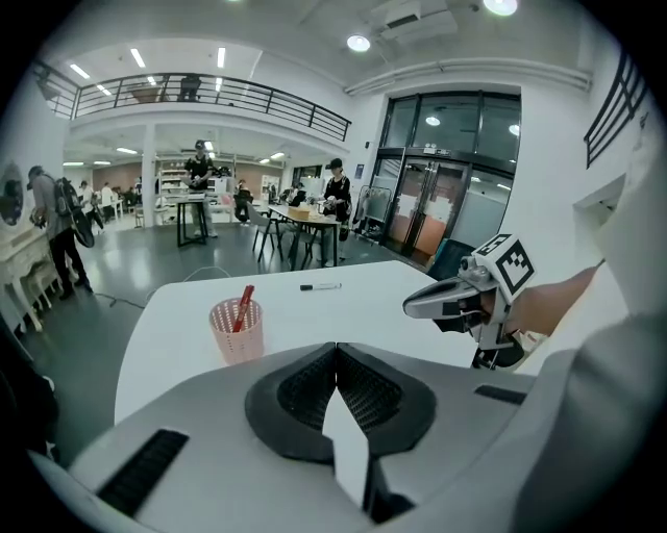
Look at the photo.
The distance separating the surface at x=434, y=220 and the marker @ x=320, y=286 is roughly three hundred seventy-four centimetres.
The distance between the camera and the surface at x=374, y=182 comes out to four hundred thirty-two centimetres.
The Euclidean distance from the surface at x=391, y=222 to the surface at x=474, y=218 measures two hundred five centimetres.
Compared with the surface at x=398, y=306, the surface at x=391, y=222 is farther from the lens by three hundred fifty-six centimetres.
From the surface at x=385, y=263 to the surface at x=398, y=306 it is forty-two centimetres.
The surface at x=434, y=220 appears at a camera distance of three hundred twenty-four centimetres.
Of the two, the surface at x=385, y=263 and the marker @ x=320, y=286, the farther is the surface at x=385, y=263.
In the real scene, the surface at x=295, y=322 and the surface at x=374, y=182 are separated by four hundred ninety-one centimetres, point to point.
